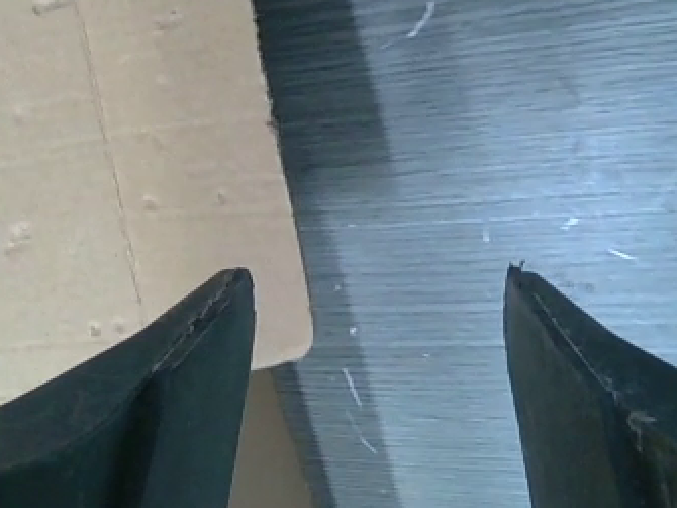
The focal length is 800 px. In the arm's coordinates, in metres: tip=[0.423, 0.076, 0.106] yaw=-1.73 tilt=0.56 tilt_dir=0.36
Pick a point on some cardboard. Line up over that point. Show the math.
Cardboard: pixel (15, 144)
Where the gripper would land: (470, 131)
Error right in the image ≈ -0.109 m
Error up in the image ≈ 0.005 m
Image right, in the arm's axes = (cos(yaw), sin(yaw)) = (cos(-1.73), sin(-1.73)) = (-0.159, -0.987)
Image up, in the arm's axes = (-sin(yaw), cos(yaw)) = (0.987, -0.159)
Move = error right * image right + error up * image up = -0.109 * (-0.159, -0.987) + 0.005 * (0.987, -0.159) = (0.022, 0.107) m
Goal = tip + move = (0.423, 0.076) + (0.022, 0.107) = (0.445, 0.183) m
Distance to move = sqrt(0.022^2 + 0.107^2) = 0.109 m
Already lined up (within 0.02 m)? 0.109 >= 0.02, so no
